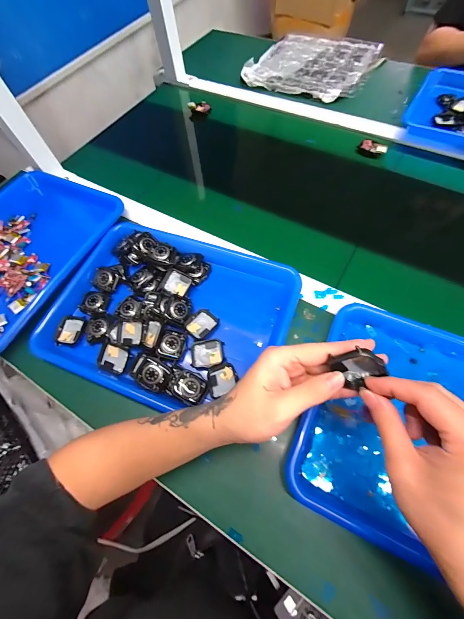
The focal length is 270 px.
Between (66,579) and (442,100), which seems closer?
(66,579)

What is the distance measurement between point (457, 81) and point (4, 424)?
3.628 feet

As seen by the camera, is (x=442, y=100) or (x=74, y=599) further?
(x=442, y=100)

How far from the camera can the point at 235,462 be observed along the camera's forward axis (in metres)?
0.319

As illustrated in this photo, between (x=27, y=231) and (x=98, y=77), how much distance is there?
100.9cm

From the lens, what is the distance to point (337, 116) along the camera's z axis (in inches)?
22.56

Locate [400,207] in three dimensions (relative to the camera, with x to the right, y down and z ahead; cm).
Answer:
(57.3, -34.6, 90.8)

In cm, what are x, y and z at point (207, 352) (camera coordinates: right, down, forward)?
(-3.4, 5.9, 36.9)

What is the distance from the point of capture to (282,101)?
63.1 cm

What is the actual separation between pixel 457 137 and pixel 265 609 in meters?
0.810

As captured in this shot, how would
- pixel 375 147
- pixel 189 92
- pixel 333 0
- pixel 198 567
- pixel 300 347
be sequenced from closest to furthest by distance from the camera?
pixel 300 347, pixel 198 567, pixel 375 147, pixel 189 92, pixel 333 0

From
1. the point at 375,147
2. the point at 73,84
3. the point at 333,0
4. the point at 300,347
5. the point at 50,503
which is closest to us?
the point at 300,347

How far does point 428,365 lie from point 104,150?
817mm

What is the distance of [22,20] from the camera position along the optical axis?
31.61 inches

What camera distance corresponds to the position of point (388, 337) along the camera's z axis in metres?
0.362

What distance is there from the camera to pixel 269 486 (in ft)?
1.035

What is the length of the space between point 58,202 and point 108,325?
0.353 metres

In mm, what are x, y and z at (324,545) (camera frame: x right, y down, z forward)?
(99, 253, 287)

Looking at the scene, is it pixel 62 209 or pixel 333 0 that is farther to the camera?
pixel 333 0

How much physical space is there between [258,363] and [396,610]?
277mm

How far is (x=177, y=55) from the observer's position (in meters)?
0.663

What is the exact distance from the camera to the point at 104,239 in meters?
0.448

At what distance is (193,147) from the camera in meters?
0.849
